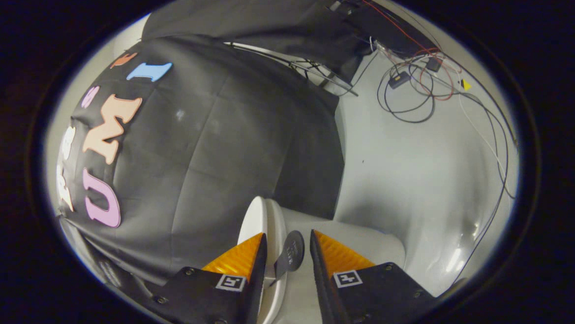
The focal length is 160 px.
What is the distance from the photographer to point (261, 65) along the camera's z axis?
715mm

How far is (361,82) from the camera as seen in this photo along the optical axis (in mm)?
759

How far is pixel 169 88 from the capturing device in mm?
532

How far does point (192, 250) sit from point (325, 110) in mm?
1057

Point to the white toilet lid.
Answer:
(262, 213)

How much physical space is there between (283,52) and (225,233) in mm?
1170

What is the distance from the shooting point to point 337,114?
0.95 m

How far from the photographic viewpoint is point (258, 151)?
63.9 cm

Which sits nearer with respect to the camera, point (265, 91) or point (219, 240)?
point (219, 240)

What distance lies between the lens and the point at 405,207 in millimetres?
349

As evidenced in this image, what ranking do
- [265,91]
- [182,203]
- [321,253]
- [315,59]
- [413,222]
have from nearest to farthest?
[321,253]
[413,222]
[182,203]
[265,91]
[315,59]

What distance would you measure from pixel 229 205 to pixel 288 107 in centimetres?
55.3

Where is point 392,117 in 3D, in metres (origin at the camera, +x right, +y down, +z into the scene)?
(0.391, -0.199, 0.491)

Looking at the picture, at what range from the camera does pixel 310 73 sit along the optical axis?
3.233 ft

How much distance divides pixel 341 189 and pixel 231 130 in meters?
0.55

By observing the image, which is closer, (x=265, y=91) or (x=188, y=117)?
(x=188, y=117)

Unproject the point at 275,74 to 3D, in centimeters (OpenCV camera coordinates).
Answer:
(-6.2, -53.8, 73.8)

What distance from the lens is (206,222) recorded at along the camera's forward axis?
0.55 m
